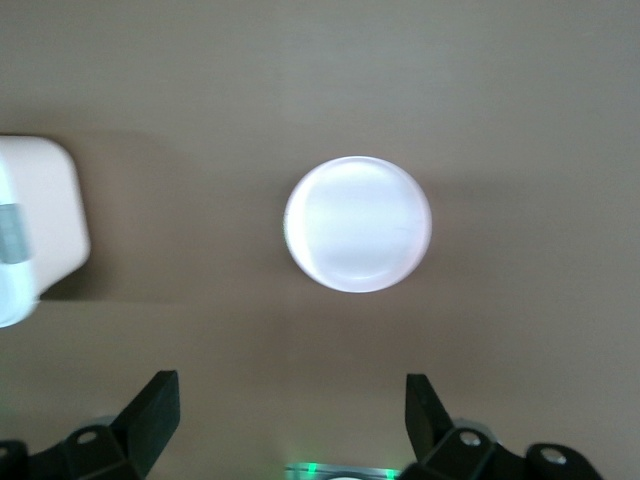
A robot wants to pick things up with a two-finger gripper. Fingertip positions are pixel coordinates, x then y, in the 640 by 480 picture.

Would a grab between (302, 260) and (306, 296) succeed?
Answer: No

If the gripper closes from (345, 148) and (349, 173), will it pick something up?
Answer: Yes

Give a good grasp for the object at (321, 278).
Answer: [[343, 151], [343, 173]]

